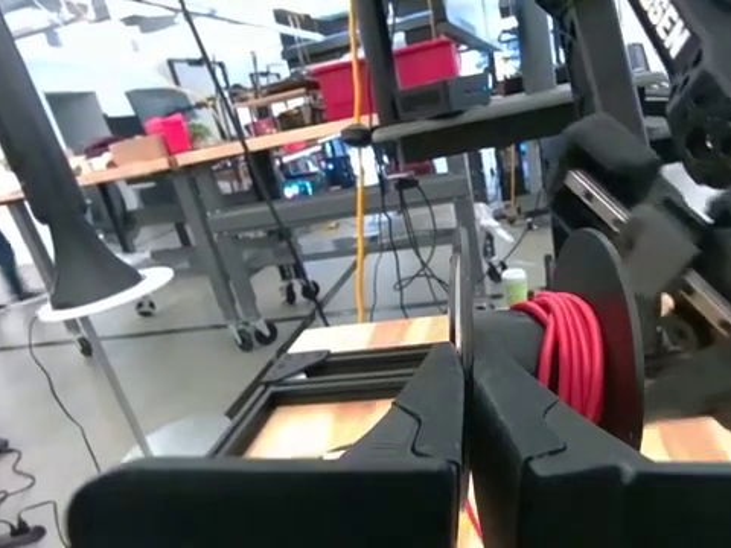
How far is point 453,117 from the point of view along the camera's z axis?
2.472 feet

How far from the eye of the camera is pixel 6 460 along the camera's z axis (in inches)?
81.93

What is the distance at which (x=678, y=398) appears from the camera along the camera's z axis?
0.159 metres

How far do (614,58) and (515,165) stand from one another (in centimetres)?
342.5

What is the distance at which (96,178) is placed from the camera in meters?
2.439

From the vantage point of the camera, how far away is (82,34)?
4618 mm

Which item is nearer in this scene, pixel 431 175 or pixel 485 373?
pixel 485 373

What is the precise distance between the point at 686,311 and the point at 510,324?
12.4 centimetres

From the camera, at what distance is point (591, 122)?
8.29 inches

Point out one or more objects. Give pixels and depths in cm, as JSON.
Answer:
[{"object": "reel", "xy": [582, 358], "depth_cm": 10.9}]

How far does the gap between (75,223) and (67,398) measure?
1321 millimetres

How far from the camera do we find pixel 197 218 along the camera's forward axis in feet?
7.827

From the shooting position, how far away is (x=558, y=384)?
110 mm

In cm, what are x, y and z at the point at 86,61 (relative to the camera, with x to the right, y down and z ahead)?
(-245.2, -187.9, 462.2)

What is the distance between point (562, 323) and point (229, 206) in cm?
246.5

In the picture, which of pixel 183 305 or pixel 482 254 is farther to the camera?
pixel 183 305

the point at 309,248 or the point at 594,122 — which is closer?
the point at 594,122

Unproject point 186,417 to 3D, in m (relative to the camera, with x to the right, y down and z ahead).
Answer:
(-0.713, 0.581, 2.059)
